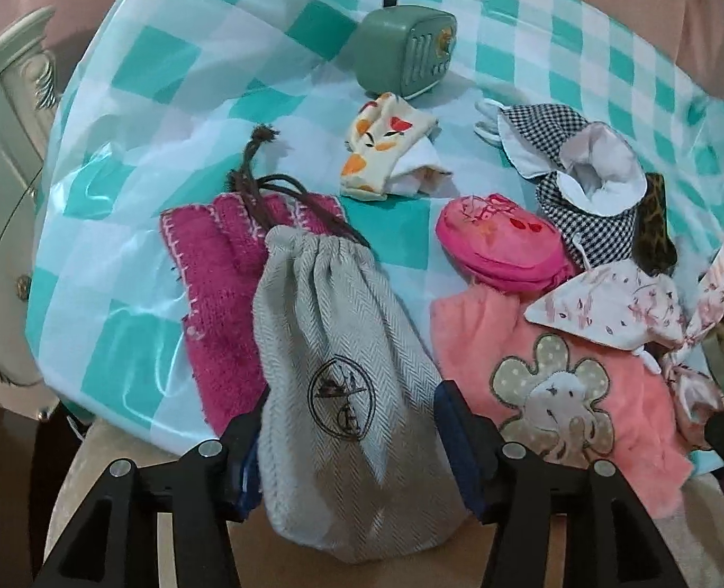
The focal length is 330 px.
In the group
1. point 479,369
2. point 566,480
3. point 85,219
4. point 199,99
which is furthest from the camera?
point 199,99

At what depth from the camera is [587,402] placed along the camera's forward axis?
4.93 inches

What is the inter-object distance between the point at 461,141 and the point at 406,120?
49mm

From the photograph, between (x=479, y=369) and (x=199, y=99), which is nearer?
(x=479, y=369)

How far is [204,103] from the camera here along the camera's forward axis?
0.206 m

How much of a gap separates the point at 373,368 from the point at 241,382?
2.03 inches

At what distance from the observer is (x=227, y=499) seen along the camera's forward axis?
0.201 feet

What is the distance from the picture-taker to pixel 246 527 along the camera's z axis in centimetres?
10.1

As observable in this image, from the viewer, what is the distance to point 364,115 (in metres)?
0.194

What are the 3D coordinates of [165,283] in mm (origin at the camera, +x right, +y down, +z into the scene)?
(-100, -6, 145)

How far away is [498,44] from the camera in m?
0.321

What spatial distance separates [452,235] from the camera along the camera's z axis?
153 millimetres

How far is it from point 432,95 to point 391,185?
170 mm

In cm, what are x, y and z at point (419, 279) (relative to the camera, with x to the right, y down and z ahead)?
(2.9, -0.7, 16.4)

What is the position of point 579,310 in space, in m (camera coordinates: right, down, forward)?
(0.106, 0.008, 0.134)

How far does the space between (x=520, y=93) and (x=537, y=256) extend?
1.023ft

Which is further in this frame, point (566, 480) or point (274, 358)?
point (274, 358)

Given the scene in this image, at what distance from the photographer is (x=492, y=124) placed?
23.9 centimetres

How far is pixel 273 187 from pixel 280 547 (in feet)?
0.570

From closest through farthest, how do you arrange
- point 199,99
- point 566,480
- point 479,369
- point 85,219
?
point 566,480 < point 479,369 < point 85,219 < point 199,99

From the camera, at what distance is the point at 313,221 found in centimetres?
16.1

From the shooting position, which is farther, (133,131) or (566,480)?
(133,131)

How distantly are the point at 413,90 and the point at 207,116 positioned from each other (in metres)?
0.181
